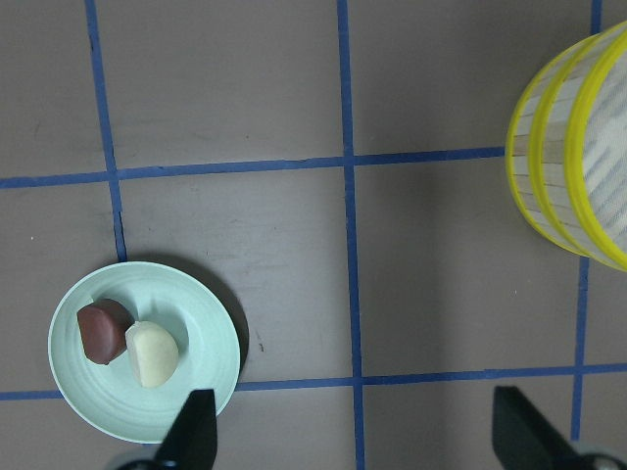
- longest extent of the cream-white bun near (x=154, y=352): 6.6 cm
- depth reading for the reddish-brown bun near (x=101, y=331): 45.0 cm
